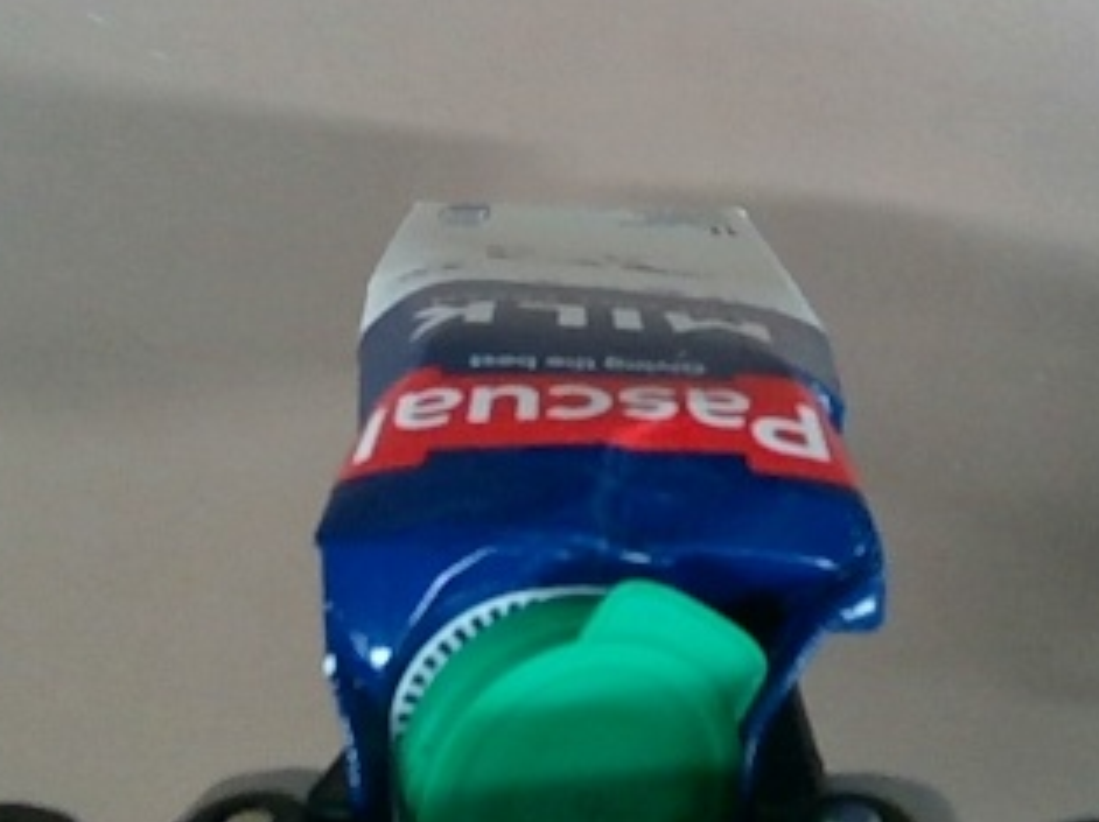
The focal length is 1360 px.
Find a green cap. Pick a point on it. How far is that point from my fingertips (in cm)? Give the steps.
Where the fingertips would meet: pixel (601, 769), depth ≈ 16.4 cm
Green cap: pixel (572, 746), depth ≈ 11.6 cm
Forward = object depth - fingertip depth = 11.6 - 16.4 = -4.8 cm
Right of the fingertips ≈ 0.1 cm
Down from the fingertips ≈ -2.0 cm
Total distance = √(forward² + right² + down²) = √((-4.8)² + 0.1² + (-2.0)²) = 5.2 cm
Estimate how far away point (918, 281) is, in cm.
41.1
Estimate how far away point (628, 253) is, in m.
0.192
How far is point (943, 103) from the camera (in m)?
0.398
